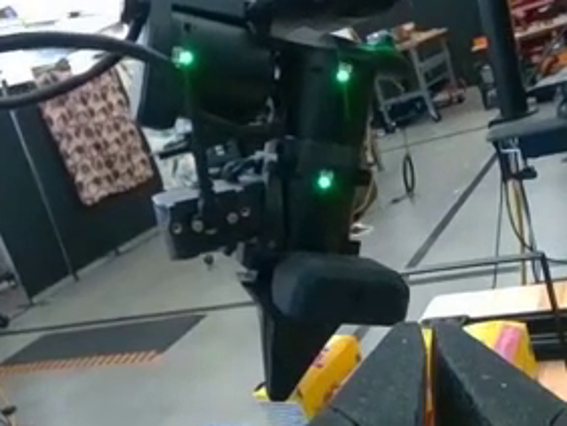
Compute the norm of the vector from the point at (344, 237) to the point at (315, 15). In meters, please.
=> around 0.122 meters
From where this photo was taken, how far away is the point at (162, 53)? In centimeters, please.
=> around 33.2 centimeters
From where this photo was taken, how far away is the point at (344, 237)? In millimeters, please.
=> around 372 millimeters
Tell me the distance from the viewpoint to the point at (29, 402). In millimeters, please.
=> around 3465 millimeters
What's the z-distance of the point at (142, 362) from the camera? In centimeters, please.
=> around 347.2 centimeters
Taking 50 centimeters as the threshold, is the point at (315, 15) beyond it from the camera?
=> no
